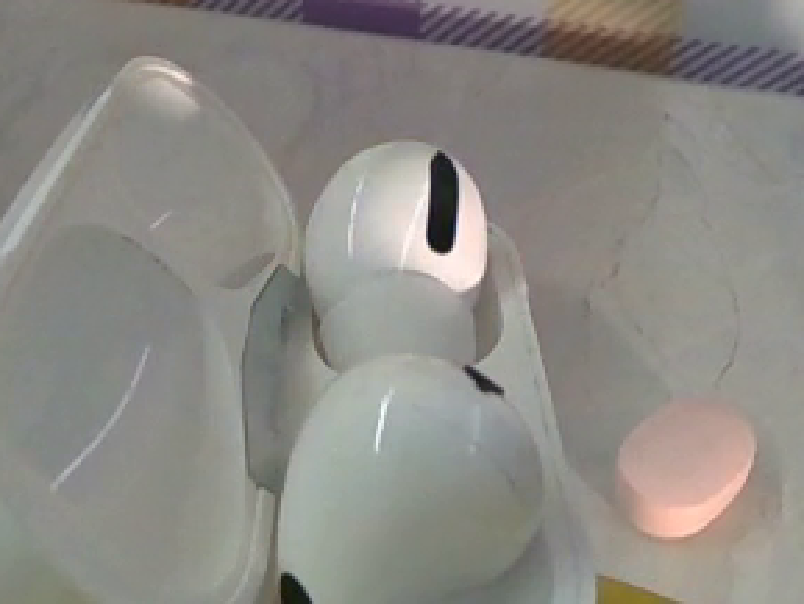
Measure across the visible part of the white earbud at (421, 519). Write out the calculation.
Physical size ≈ 1.4 cm
Opposite edges: (279, 519), (541, 519)
Apparent size = 541 − 279 = 262 px
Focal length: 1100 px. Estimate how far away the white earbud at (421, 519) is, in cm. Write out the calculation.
Distance = focal length × physical size ÷ apparent size = 1100 × 1.4 ÷ 262 = 5.9 cm
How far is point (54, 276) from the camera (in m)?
0.062
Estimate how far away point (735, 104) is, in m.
0.641
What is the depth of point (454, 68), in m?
0.670
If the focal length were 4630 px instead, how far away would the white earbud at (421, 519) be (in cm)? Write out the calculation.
Distance = focal length × physical size ÷ apparent size = 4630 × 1.4 ÷ 262 = 24.7 cm
